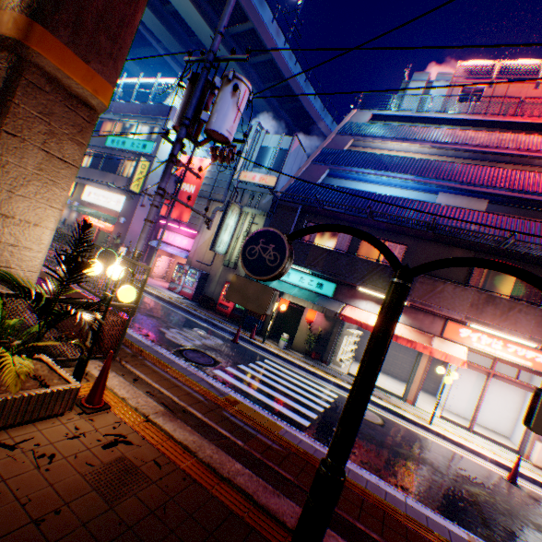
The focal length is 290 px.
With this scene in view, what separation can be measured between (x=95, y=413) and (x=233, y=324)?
1264cm

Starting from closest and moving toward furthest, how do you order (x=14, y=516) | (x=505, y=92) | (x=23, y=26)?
(x=14, y=516)
(x=23, y=26)
(x=505, y=92)

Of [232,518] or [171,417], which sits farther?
[171,417]

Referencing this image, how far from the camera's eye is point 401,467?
7070 millimetres

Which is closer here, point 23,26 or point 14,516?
point 14,516

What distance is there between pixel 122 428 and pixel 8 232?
349 centimetres

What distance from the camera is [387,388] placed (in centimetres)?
1473

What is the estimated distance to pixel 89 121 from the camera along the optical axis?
5.08 metres

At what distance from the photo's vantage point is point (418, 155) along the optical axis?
1868 centimetres

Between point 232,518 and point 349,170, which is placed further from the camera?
point 349,170

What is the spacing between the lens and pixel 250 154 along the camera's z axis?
2084 centimetres

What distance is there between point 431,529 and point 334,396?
6018 mm

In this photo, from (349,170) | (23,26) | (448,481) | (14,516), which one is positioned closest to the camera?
(14,516)

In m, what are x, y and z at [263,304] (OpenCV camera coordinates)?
(-0.08, 0.34, 2.93)

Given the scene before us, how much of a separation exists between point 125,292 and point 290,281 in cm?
1165

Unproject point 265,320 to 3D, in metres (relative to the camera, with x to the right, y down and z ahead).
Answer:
(-0.36, 2.81, 16.62)

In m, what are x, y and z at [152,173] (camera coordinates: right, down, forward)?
(-8.91, -7.26, 22.10)

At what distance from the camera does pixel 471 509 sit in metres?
6.35

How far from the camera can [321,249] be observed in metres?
14.4

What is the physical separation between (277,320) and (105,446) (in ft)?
51.8

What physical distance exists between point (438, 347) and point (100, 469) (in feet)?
41.4

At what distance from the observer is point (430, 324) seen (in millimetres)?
12946

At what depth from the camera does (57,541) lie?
7.80 feet
